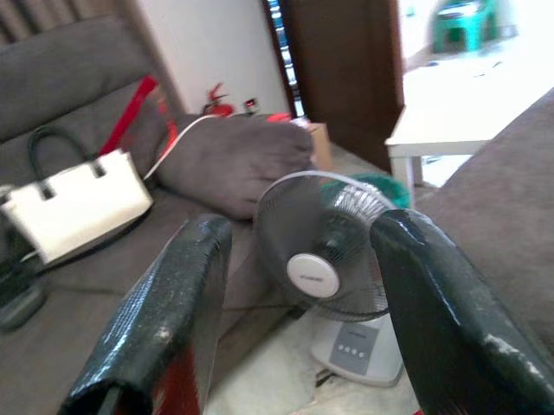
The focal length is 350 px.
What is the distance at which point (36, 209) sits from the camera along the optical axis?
83.8 centimetres

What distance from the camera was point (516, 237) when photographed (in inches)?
15.61

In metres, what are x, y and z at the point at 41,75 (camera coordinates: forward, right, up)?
(0.970, -0.651, 0.355)

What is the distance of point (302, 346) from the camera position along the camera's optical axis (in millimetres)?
979

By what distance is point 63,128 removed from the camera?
0.989 m

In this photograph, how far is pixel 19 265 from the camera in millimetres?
837

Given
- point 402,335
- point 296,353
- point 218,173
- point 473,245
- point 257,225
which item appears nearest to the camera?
point 402,335

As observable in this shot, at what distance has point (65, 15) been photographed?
1200 millimetres

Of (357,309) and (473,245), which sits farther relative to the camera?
(357,309)

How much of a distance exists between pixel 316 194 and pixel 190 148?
1.607 feet

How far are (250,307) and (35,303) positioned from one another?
1.478ft

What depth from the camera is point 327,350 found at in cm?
90.2

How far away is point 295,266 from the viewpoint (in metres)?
0.665

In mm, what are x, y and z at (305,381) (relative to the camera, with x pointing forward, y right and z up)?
(896, 74, -457)

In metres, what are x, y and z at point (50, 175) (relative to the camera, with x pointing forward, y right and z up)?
(0.935, -0.605, 0.075)

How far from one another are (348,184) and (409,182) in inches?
24.58

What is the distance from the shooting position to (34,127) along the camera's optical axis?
987mm

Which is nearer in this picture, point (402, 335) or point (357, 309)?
point (402, 335)

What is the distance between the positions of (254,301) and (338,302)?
0.235m

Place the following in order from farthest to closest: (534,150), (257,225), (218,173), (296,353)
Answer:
1. (296,353)
2. (218,173)
3. (257,225)
4. (534,150)

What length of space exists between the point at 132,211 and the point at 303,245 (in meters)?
0.512

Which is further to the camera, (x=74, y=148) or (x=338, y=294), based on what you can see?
(x=74, y=148)
